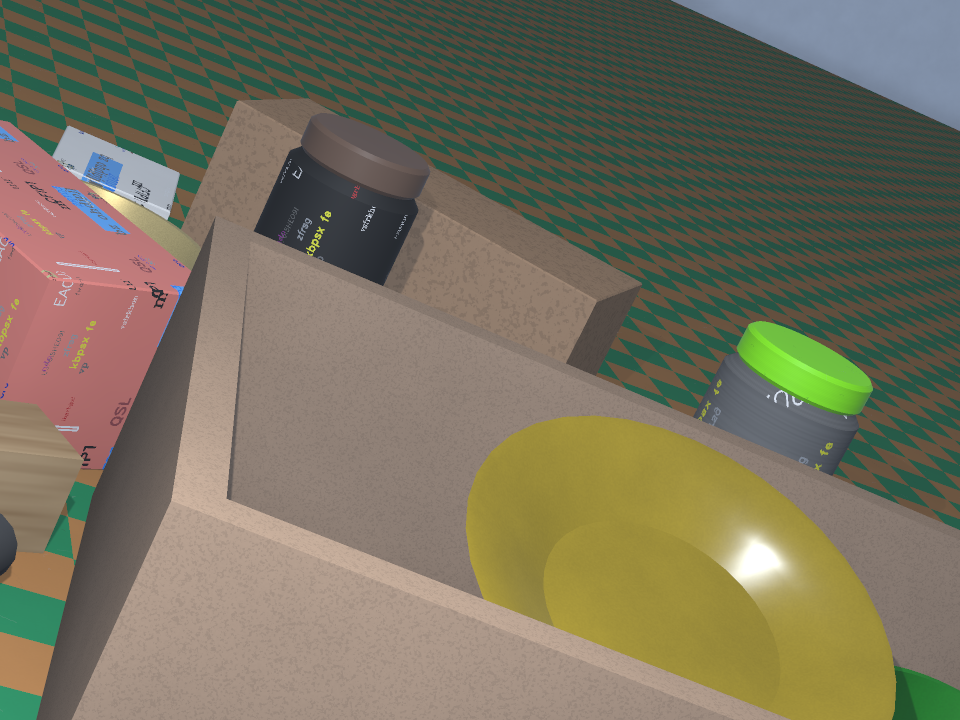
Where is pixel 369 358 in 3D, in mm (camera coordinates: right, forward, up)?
(-41, 745, 1)

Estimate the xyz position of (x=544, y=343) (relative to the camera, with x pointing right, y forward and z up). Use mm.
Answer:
(32, 1005, 8)

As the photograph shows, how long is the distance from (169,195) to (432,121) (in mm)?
695

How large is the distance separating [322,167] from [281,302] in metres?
0.15

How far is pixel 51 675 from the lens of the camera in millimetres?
620

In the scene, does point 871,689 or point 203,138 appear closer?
point 871,689

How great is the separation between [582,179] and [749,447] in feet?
3.53

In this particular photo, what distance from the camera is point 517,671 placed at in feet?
1.69

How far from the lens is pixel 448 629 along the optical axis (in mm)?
510

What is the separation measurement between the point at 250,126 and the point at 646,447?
0.43 meters

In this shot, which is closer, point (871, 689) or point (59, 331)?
point (871, 689)

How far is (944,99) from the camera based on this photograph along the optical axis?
4.34 metres

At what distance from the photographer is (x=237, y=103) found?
1042 millimetres

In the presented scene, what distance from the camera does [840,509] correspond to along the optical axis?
2.563ft

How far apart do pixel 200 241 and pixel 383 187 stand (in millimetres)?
216

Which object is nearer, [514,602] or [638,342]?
[514,602]

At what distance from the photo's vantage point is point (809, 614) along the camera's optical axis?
0.66 m

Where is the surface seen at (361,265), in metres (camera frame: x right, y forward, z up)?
(-0.051, 0.881, 0.041)

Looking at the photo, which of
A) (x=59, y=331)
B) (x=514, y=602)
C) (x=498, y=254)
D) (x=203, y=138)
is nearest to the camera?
(x=514, y=602)

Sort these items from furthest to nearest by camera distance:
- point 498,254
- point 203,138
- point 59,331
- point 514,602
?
1. point 203,138
2. point 498,254
3. point 59,331
4. point 514,602

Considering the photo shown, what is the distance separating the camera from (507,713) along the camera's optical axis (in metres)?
0.52

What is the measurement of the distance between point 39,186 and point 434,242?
254 millimetres

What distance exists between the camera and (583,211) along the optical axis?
170.1 centimetres
